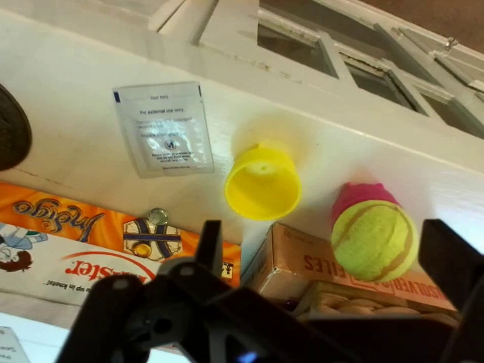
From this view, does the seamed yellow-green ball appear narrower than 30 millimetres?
No
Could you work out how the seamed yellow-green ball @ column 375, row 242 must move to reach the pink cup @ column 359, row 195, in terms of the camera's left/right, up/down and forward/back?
2 millimetres to the left, 32 millimetres up, 32 millimetres forward
